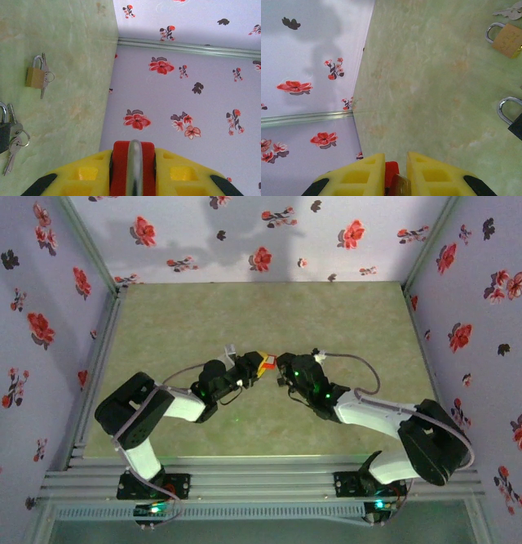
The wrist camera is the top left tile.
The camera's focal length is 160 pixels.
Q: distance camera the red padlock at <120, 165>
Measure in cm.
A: 8.0cm or so.
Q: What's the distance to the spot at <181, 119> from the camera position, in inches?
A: 27.4in.
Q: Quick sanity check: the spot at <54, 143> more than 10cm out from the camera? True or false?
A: true
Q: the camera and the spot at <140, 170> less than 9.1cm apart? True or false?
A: true
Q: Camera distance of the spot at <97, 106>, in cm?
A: Around 53.9cm.
